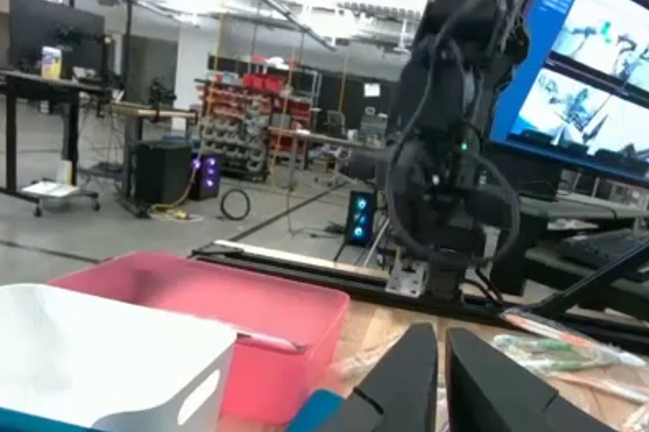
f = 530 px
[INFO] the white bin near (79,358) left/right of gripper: left
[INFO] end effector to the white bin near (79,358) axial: 9.2 inches
